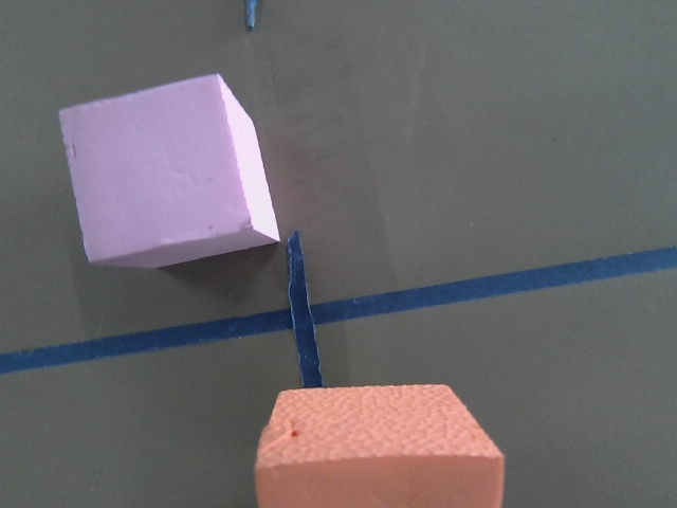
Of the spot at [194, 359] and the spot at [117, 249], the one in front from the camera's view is the spot at [117, 249].
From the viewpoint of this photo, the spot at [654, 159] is 9.2 in away.
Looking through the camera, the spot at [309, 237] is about 9.3 in away.
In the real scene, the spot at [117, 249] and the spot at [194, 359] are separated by 3.0 in, point to point.
